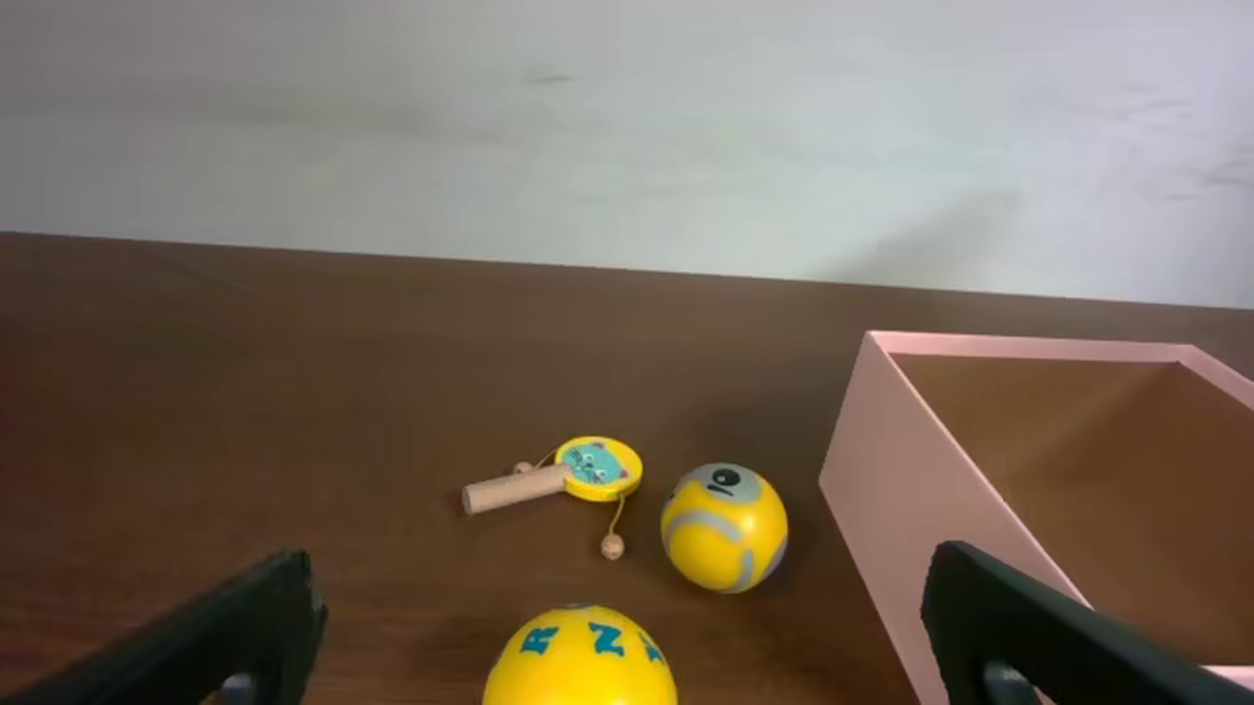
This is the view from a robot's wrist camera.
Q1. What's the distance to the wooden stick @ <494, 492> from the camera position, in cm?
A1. 32.5 centimetres

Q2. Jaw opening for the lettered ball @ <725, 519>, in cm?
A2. 5.6 centimetres

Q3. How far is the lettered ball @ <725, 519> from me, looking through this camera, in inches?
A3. 10.7 inches

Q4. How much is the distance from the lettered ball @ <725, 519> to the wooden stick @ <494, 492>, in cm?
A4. 12.2 centimetres

